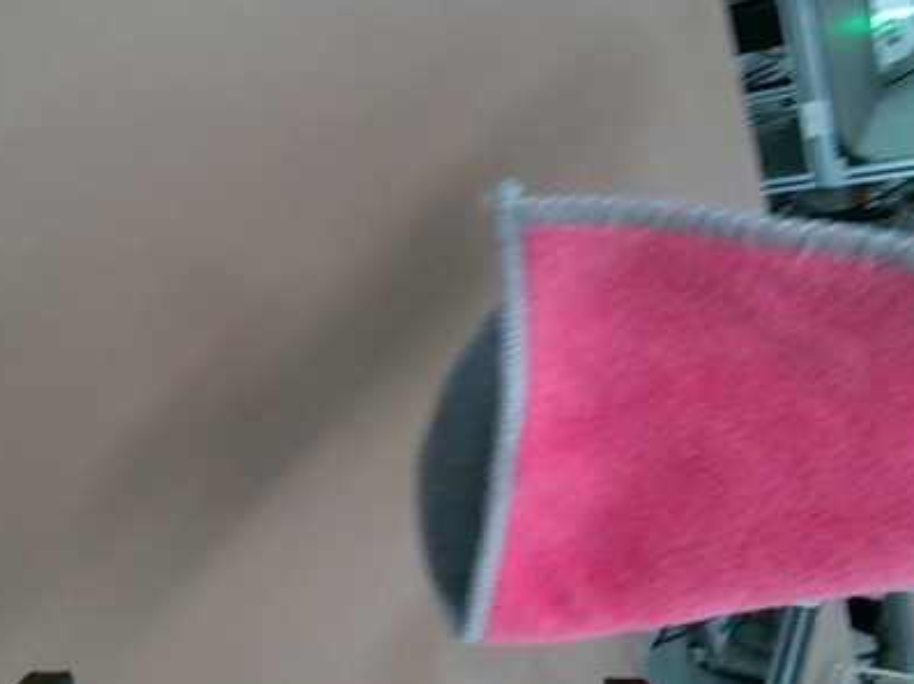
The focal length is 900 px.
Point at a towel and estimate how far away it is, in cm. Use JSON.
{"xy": [710, 411], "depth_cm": 26.4}
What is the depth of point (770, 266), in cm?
25.8
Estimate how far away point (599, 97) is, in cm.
105.5
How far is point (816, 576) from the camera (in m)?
0.259
